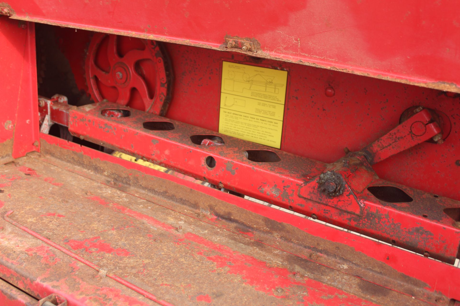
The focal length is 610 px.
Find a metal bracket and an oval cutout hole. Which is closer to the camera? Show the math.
Metal bracket: pixel (240, 45), depth: about 115.2 cm
Oval cutout hole: pixel (389, 194), depth: about 134.4 cm
Depths: 115.2 < 134.4
Answer: metal bracket
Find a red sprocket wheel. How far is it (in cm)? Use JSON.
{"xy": [129, 72], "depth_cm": 165.0}
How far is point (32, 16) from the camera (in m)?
1.41
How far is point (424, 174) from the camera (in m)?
1.30
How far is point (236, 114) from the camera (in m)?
1.50
